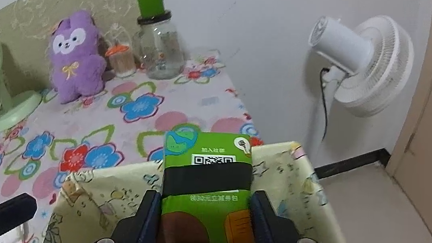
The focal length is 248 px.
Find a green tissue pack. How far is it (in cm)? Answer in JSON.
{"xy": [207, 176], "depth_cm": 12.4}
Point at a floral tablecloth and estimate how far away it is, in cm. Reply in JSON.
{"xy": [111, 132], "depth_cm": 39.6}
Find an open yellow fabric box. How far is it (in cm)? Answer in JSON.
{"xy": [292, 176], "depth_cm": 18.5}
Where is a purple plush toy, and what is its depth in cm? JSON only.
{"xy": [76, 69], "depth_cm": 48.4}
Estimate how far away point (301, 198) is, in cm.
16.6
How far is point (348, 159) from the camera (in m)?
1.058
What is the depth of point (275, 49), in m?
0.671
